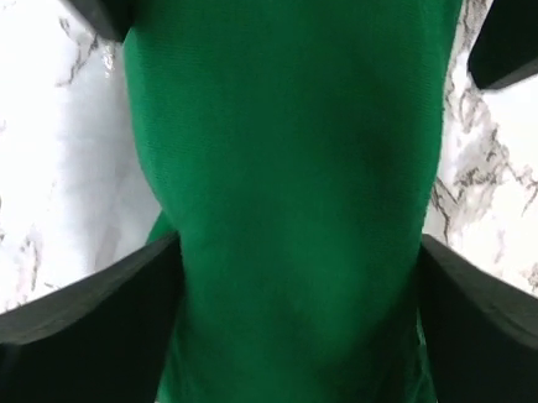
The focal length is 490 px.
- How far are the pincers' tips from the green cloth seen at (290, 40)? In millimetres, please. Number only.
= 69
